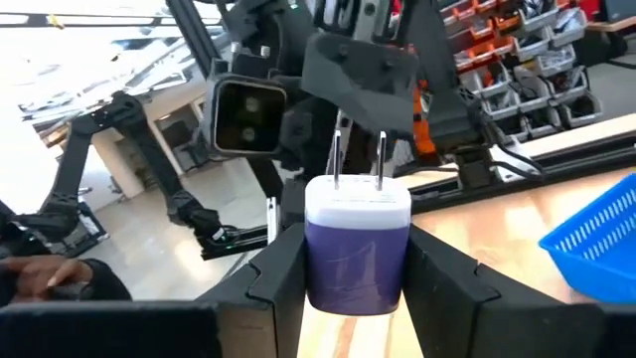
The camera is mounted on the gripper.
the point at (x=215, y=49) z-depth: 56.5 cm
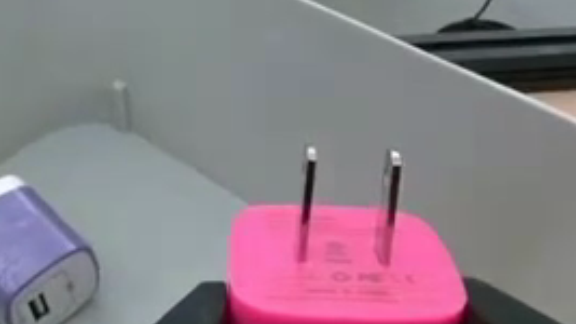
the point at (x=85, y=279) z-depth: 19.6 cm
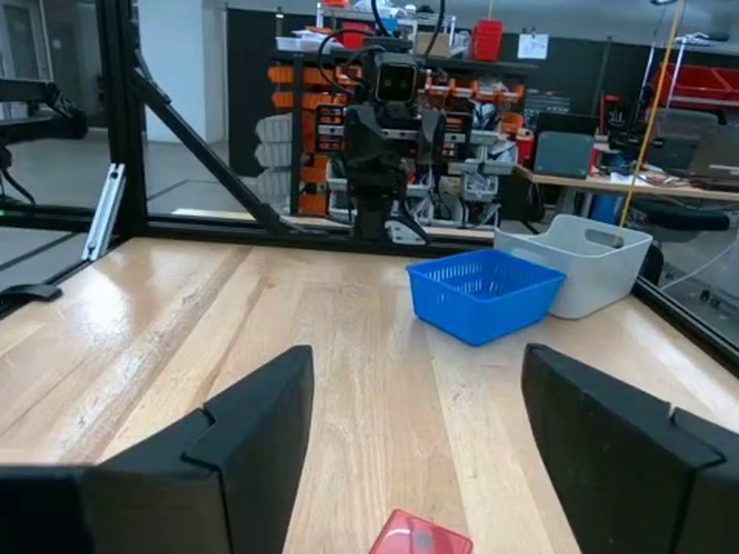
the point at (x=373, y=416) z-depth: 37.9 cm
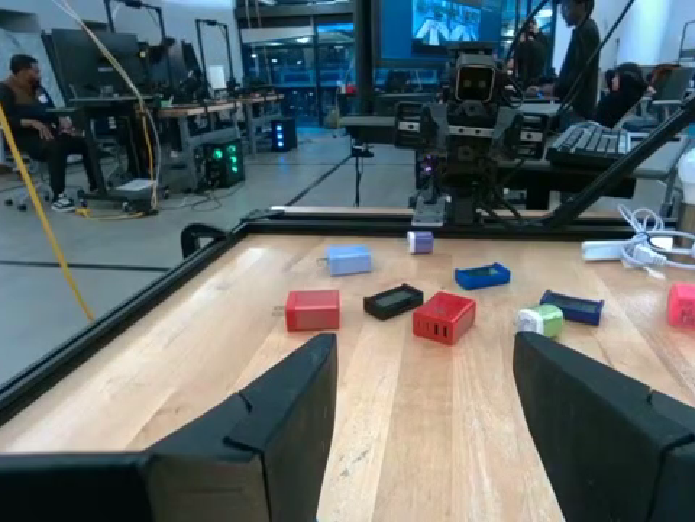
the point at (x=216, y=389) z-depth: 41.3 cm
